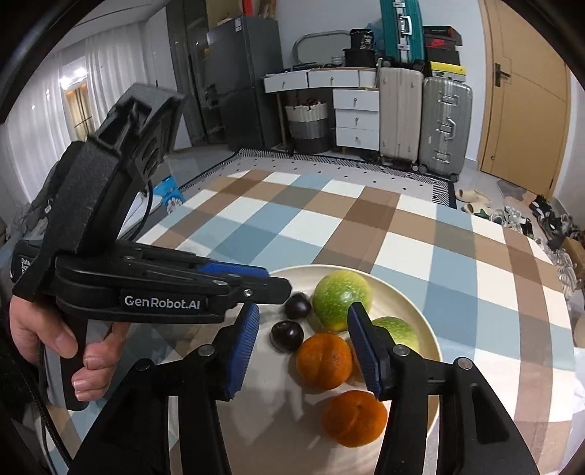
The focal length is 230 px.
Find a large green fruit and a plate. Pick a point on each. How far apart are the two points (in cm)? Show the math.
Large green fruit: pixel (338, 289), depth ≈ 16.2 cm
Plate: pixel (273, 432), depth ≈ 12.4 cm
Offset in the image plane ≈ 11.4 cm
Depth offset = 16.2 - 12.4 = 3.8 cm
Total distance = √(offset in the image plane² + depth offset²) = √(11.4² + 3.8²) = 12.0 cm
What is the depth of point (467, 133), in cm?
109.7
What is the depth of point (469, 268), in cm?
21.8
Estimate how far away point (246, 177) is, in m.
0.454
